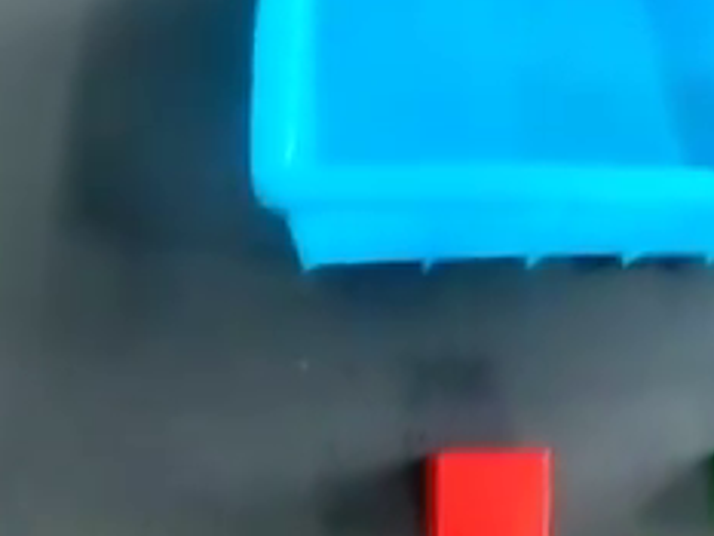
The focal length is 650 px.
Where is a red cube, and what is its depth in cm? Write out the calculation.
Position in the image: (482, 494)
Endpoints: (427, 507), (549, 503)
Size in pixels = sqrt((549 - 427)**2 + (507 - 503)**2) = 122 px
Real size ~ 3.3 cm
Distance = focal length * real size / size in pixels = 650 * 3.3 / 122 = 17.6 cm
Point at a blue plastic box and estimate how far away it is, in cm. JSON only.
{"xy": [565, 29], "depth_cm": 22.6}
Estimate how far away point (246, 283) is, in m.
0.203
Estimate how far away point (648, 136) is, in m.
0.218
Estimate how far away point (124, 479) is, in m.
0.187
